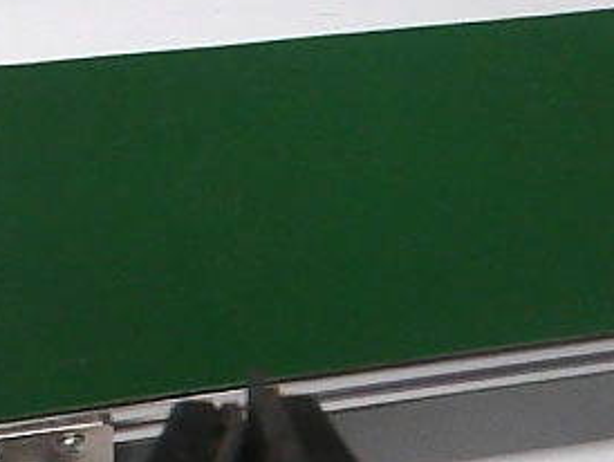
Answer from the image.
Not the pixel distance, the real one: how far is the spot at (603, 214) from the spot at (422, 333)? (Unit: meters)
0.085 meters
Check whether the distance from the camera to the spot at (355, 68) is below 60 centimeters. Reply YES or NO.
YES
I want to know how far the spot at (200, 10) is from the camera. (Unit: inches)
21.2 inches
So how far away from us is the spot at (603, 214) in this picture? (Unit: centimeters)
38.4 centimeters
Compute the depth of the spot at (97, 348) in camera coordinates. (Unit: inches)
13.0 inches
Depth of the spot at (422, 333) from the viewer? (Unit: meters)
0.346 meters
